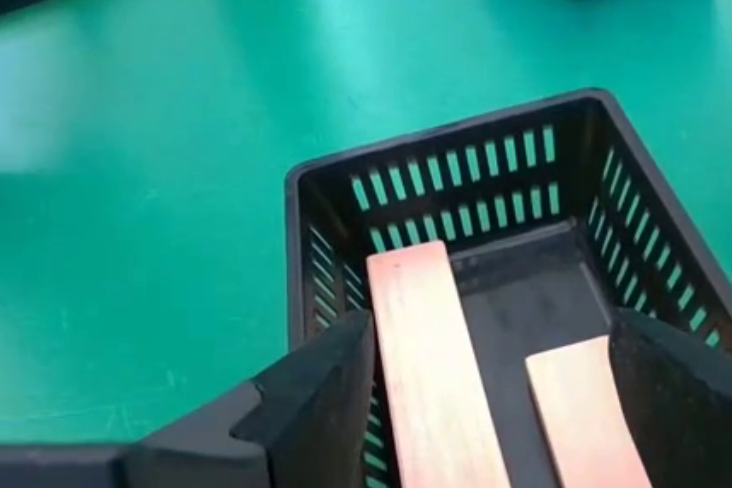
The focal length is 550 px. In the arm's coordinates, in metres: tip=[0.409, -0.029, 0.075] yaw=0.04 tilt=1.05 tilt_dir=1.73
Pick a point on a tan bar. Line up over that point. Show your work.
Tan bar: pixel (434, 396)
Going straight down, the gripper lands at: (519, 450)
Gap right in the image ≈ -0.023 m
Gap up in the image ≈ 0.012 m
Image right, in the arm's axes = (cos(yaw), sin(yaw)) = (cos(0.04), sin(0.04)) = (0.999, 0.040)
Image up, in the arm's axes = (-sin(yaw), cos(yaw)) = (-0.040, 0.999)
Move = gap right · image right + gap up · image up = -0.023 · (0.999, 0.040) + 0.012 · (-0.040, 0.999) = (-0.023, 0.011) m
New position = tip + move = (0.409, -0.029) + (-0.023, 0.011) = (0.386, -0.018) m
Distance to move = √((-0.023)² + 0.011²) = 0.025 m
Lined up already (within 0.02 m)? 0.025 ≥ 0.02, so no
